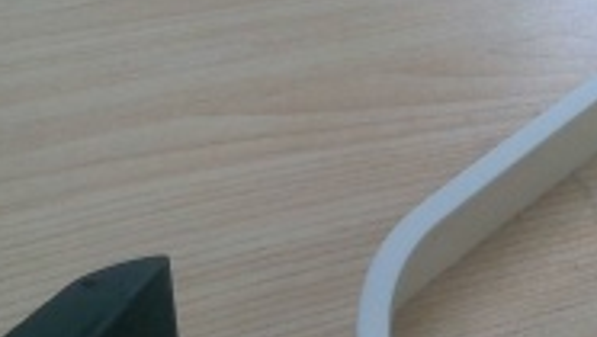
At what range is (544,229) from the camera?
172mm

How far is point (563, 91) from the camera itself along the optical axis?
0.677 ft

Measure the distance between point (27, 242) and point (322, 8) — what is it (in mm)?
119

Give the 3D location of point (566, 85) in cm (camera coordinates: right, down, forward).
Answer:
(8.2, -2.6, 20.8)

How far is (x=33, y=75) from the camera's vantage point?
0.765 ft

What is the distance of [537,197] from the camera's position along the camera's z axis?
0.587 feet

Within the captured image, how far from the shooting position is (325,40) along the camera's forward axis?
23.2 centimetres

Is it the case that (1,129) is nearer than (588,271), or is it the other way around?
(588,271)

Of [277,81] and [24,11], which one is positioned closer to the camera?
[277,81]

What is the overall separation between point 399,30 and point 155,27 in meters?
0.080

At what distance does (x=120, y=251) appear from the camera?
18.4 centimetres

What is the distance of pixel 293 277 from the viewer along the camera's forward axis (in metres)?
0.173

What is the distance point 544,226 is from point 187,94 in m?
0.113

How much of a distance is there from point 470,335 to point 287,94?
0.096 metres

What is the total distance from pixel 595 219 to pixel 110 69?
0.153 meters

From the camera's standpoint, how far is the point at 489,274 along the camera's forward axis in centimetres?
16.6

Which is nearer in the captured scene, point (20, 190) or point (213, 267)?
point (213, 267)

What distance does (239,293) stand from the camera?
6.74 inches

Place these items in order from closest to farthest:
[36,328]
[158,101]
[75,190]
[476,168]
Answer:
[36,328]
[476,168]
[75,190]
[158,101]

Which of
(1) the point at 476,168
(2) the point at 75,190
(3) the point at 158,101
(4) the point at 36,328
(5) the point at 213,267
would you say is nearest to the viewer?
(4) the point at 36,328

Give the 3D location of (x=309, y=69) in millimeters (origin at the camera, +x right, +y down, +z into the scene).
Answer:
(5, -30, 223)

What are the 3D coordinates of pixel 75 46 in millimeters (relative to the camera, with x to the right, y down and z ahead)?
(-69, -38, 241)

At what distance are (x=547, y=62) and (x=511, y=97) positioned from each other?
0.021 m
